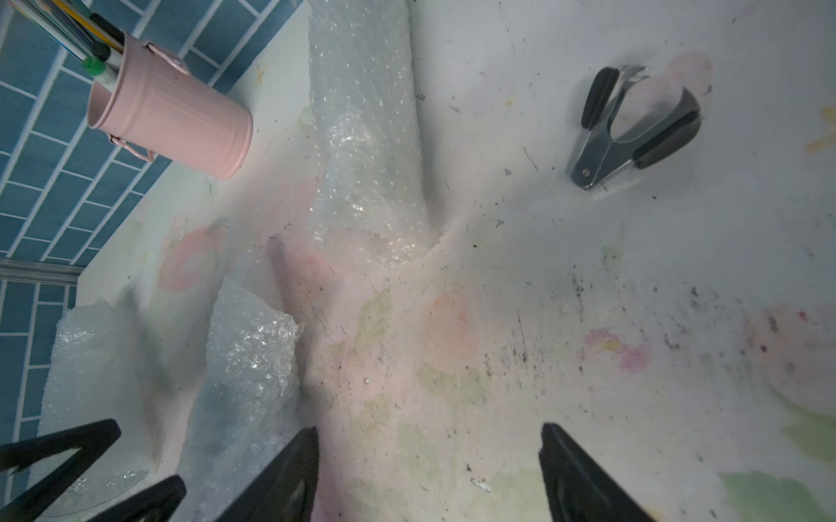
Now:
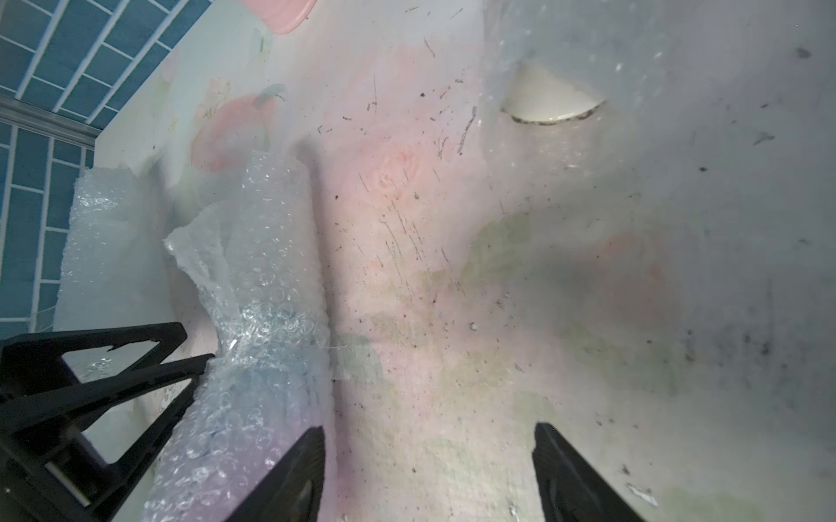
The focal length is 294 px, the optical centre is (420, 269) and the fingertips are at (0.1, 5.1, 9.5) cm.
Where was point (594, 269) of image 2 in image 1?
[430, 322]
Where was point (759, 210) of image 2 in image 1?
[505, 267]
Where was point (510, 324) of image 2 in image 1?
[388, 374]
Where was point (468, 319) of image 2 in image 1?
[362, 375]
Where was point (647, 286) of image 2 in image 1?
[459, 328]
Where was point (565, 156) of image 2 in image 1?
[402, 248]
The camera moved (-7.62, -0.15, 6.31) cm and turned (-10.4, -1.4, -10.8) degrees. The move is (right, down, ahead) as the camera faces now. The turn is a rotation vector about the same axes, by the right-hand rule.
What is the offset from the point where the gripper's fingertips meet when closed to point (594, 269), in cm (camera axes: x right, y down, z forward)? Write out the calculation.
Match in image 1: (430, 322)
Lens distortion: small
Corrected for the turn = (430, 322) rotated by (10.4, 1.4, 10.8) degrees = (432, 270)
Disparity in x = 432 - 594 = -162 px
Pixels from centre = 432 - 420 = 12 px
Depth = (focal length * move right - pixels from centre * move ahead) / disparity = (294 * (-7.62) - 12 * 6.31) / (-162) = (-2240.28 - 75.72) / (-162) = -2316 / (-162) = 14.3 cm
Right of the camera = (x - centre x) * depth / focal length = (594 - 420) * 14.3 / 294 = 8.5 cm
Down from the camera = (y - centre y) * depth / focal length = (269 - 269) * 14.3 / 294 = 0.0 cm
From the fingertips = (right, down, depth) - fingertips = (8.5, 0.0, 14.3) - (0.1, 5.1, 9.5) = (8.4, -5.1, 4.8) cm
Is that point where the fingertips would close? no
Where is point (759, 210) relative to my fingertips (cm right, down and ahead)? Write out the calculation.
Match in image 1: (505, 267)
Lens distortion: small
Corrected for the turn = (505, 267) rotated by (10.4, 1.4, 10.8) degrees = (518, 230)
Disparity in x = 518 - 759 = -241 px
Pixels from centre = 518 - 420 = 98 px
Depth = (focal length * move right - pixels from centre * move ahead) / disparity = (294 * (-7.62) - 98 * 6.31) / (-241) = (-2240.28 - 618.38) / (-241) = -2858.66 / (-241) = 11.9 cm
Right of the camera = (x - centre x) * depth / focal length = (759 - 420) * 11.9 / 294 = 13.7 cm
Down from the camera = (y - centre y) * depth / focal length = (210 - 269) * 11.9 / 294 = -2.4 cm
From the fingertips = (right, down, depth) - fingertips = (13.7, -2.4, 11.9) - (0.1, 5.1, 9.5) = (13.6, -7.5, 2.4) cm
Is that point where the fingertips would close? no
